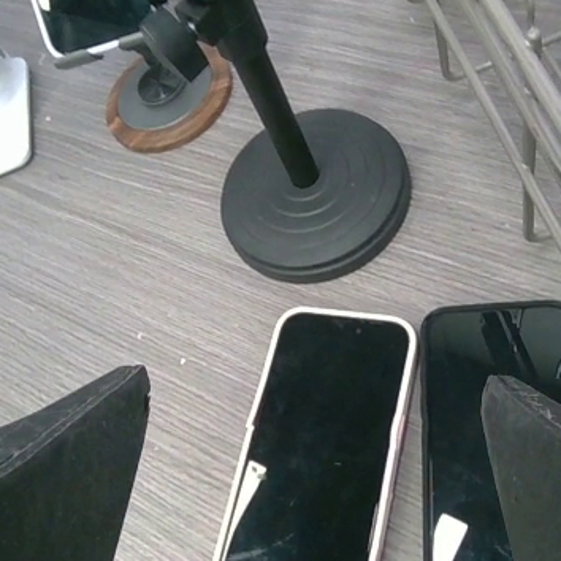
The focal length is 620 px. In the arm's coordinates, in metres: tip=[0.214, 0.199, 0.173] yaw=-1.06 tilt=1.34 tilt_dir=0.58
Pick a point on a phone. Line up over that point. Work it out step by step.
Phone: at (301, 533)
Spot straight below the gripper: (412, 497)
Gap right in the picture ≈ -0.050 m
Gap up in the picture ≈ -0.016 m
Picture right, in the arm's axes = (cos(yaw), sin(yaw)) = (cos(-1.06), sin(-1.06)) = (0.489, -0.872)
Picture up, in the arm's axes = (-sin(yaw), cos(yaw)) = (0.872, 0.489)
Move = gap right × picture right + gap up × picture up = -0.050 × (0.489, -0.872) + (-0.016) × (0.872, 0.489) = (-0.038, 0.036) m
New position = tip + move = (0.214, 0.199) + (-0.038, 0.036) = (0.176, 0.235) m
Distance to move = √((-0.038)² + 0.036²) = 0.052 m
Already lined up (within 0.02 m)? 0.052 ≥ 0.02, so no
